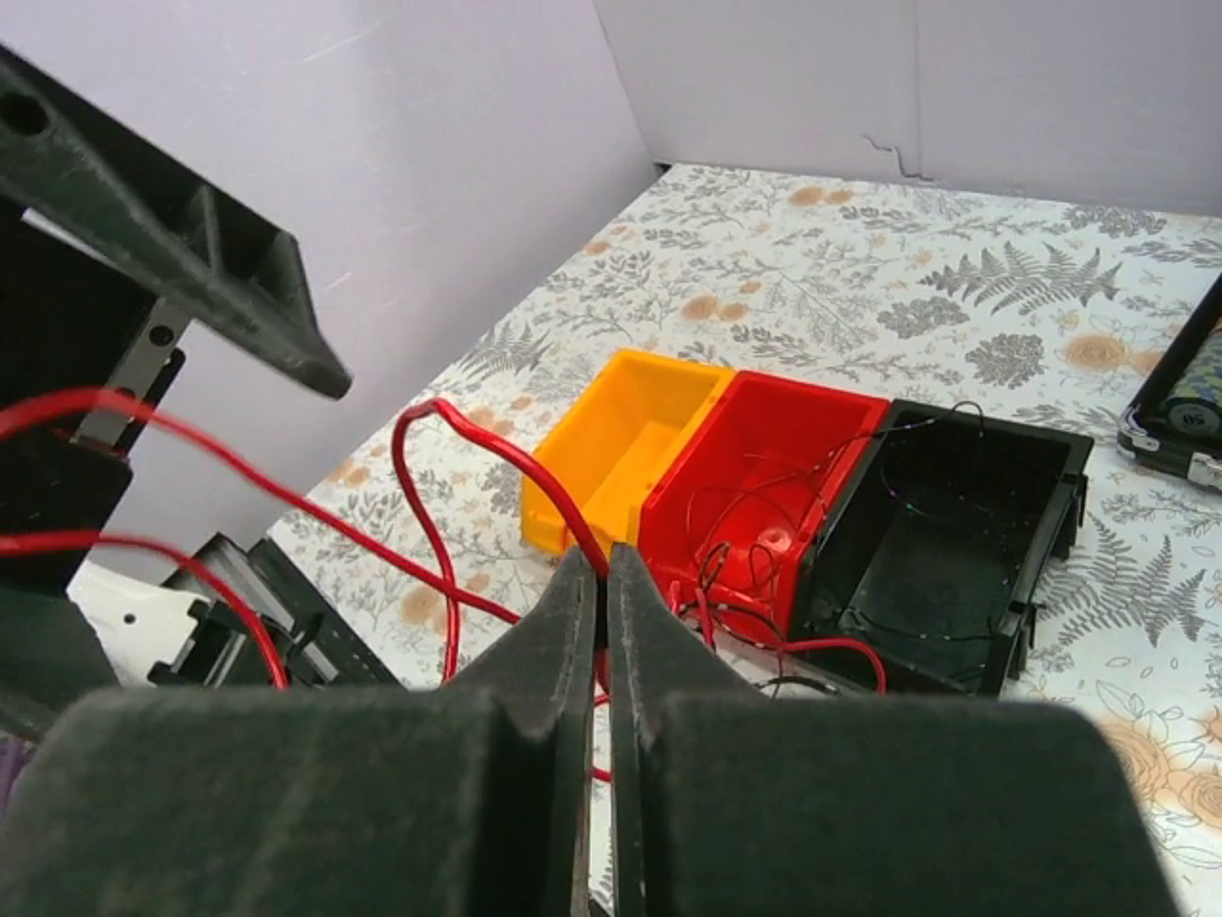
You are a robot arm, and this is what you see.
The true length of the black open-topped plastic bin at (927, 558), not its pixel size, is 0.169 meters.
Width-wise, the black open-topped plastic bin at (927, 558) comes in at 0.115 meters.
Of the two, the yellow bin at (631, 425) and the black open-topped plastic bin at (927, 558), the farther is the yellow bin.
